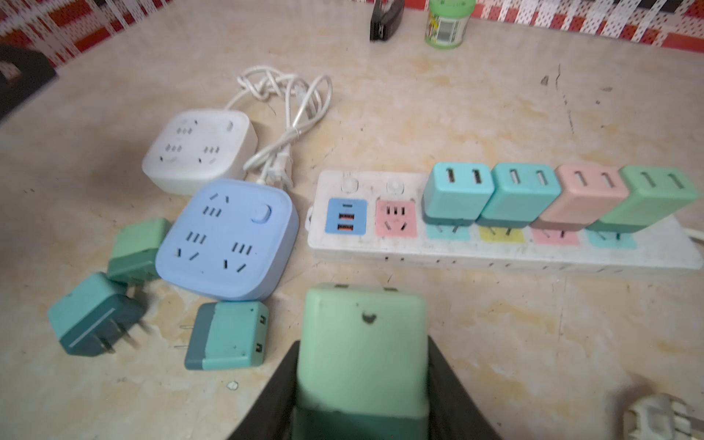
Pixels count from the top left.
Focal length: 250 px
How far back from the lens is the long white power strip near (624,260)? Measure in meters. Estimated at 0.184 meters.
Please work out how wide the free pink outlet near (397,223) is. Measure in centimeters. Approximately 3.4 centimeters.
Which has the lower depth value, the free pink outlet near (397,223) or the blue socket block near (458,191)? Pretty sure it's the blue socket block.
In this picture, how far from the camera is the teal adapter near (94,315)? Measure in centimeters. Somewhere near 18.0 centimeters.
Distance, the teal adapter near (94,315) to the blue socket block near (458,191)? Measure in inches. ~10.8 inches
